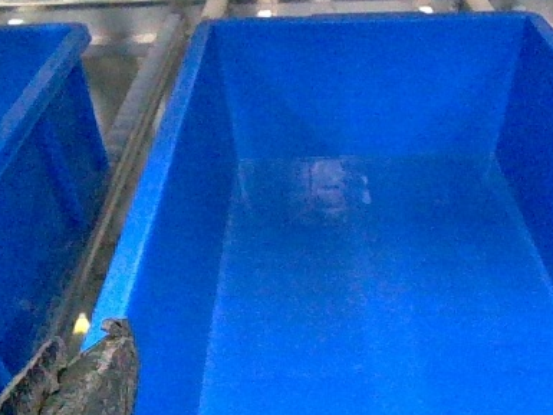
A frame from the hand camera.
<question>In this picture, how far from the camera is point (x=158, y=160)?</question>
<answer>About 43.6 centimeters from the camera.</answer>
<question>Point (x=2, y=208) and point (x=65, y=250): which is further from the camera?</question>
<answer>I think point (x=65, y=250).</answer>
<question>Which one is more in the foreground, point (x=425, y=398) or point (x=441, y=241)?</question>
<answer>Point (x=425, y=398) is closer to the camera.</answer>
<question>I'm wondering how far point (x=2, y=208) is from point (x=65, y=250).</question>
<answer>Roughly 12.2 centimeters.</answer>
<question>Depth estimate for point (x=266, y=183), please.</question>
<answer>About 68.7 centimeters from the camera.</answer>
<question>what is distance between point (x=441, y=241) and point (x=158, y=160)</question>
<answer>About 30.4 centimeters, straight-line.</answer>
